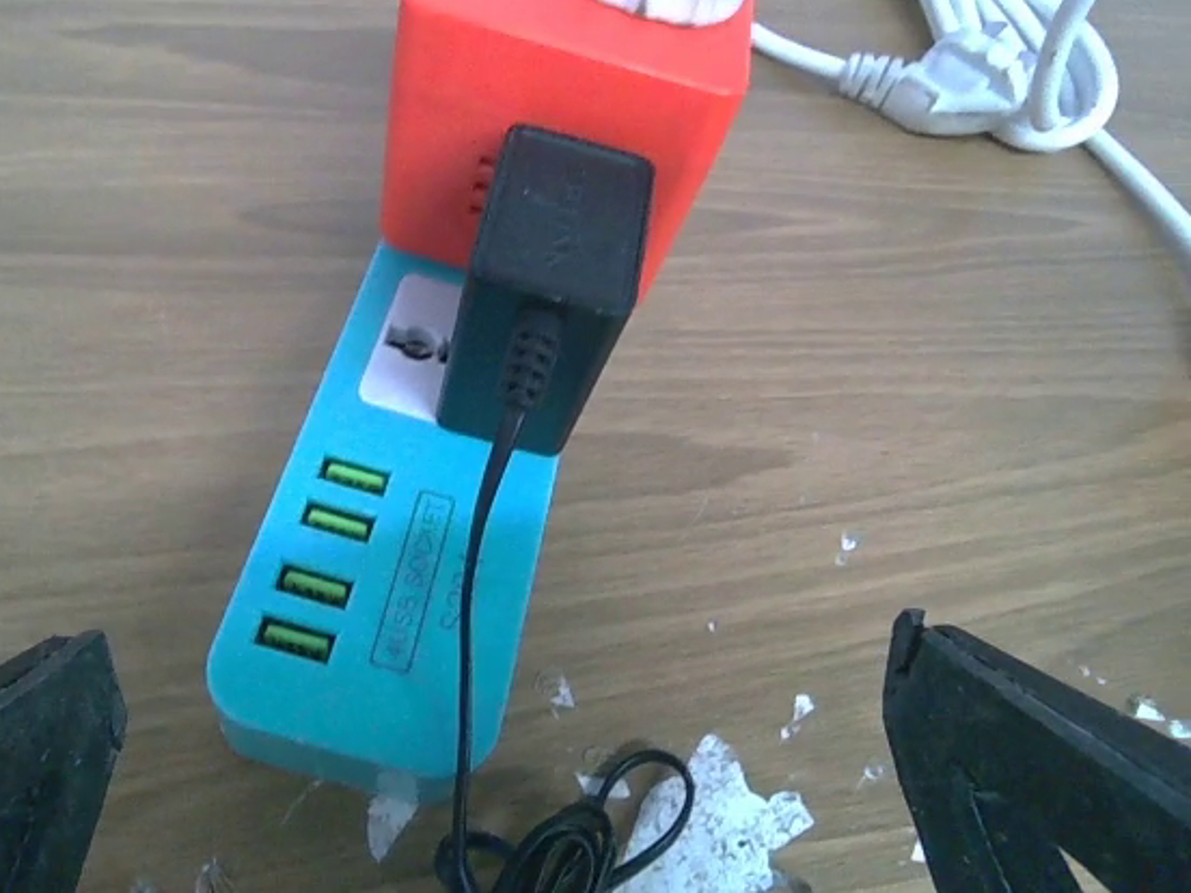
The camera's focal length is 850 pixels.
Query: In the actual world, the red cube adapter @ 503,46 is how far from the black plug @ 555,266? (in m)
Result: 0.039
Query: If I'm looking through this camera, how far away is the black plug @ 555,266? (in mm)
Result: 126
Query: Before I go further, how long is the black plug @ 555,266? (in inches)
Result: 1.8
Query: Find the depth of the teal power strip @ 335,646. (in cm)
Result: 13.5
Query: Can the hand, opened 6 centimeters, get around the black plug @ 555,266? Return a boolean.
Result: True
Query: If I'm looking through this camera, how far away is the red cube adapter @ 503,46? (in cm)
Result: 13.5
